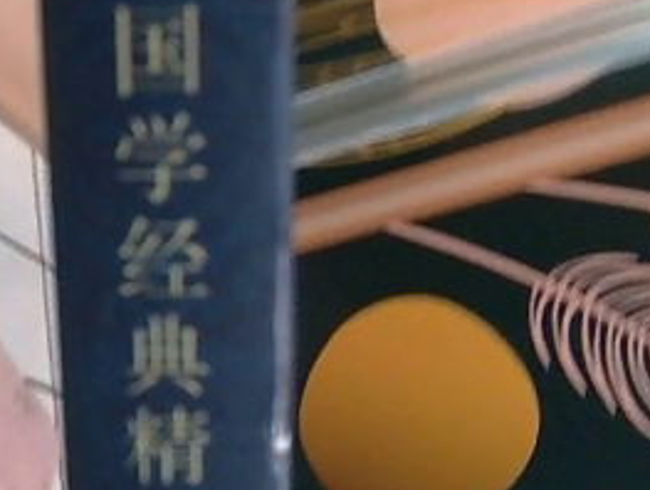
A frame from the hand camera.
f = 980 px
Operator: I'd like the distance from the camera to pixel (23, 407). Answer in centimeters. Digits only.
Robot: 56.1
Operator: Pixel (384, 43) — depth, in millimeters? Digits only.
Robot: 795
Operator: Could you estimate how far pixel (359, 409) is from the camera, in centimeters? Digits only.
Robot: 77.8
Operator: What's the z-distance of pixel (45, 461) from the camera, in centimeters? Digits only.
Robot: 57.0
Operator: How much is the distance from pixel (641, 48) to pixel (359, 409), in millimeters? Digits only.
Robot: 360
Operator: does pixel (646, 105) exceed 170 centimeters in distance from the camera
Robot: Nope.
